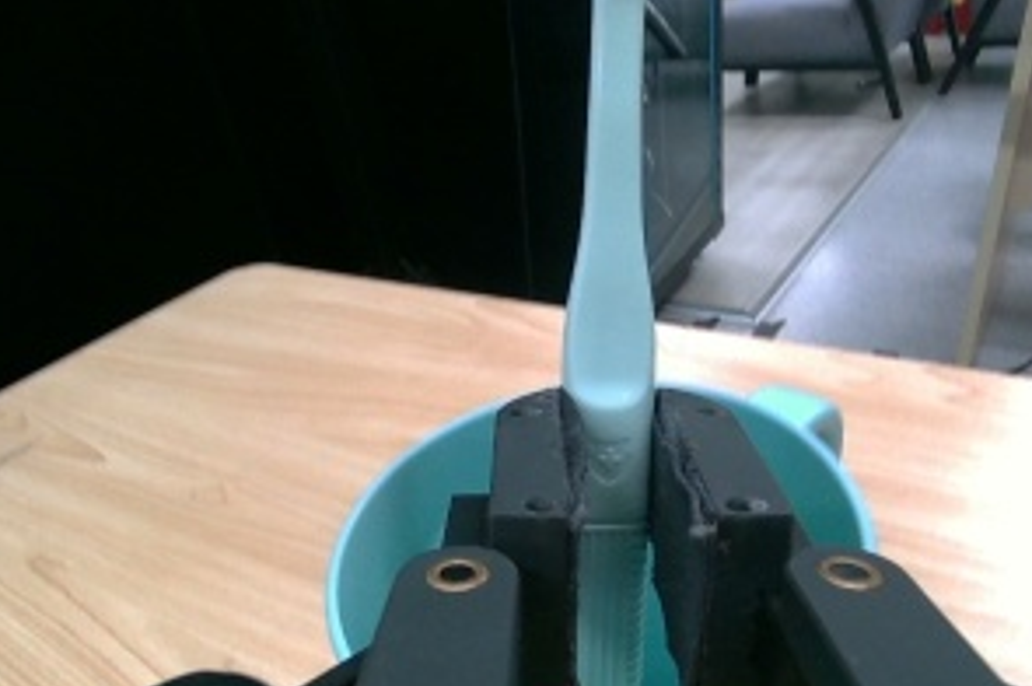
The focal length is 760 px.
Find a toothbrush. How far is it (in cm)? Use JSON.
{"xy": [606, 309], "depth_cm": 8.8}
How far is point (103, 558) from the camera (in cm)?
29.0
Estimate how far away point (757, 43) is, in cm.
281.6
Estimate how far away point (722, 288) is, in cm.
187.7
